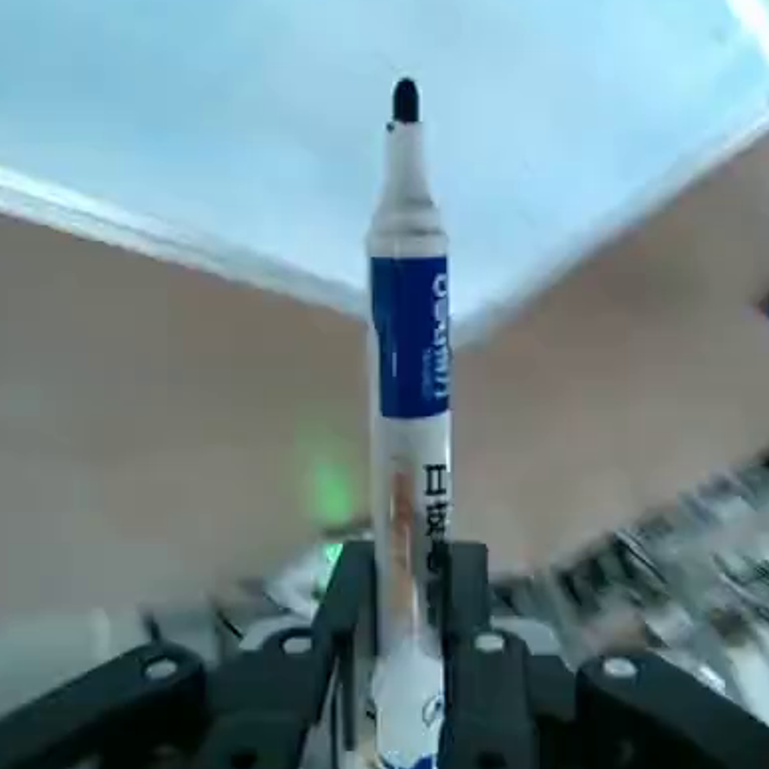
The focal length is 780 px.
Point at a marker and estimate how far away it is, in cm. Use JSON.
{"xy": [407, 246], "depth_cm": 12.9}
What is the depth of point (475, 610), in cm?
12.1
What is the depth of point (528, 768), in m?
0.077
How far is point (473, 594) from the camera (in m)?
0.126
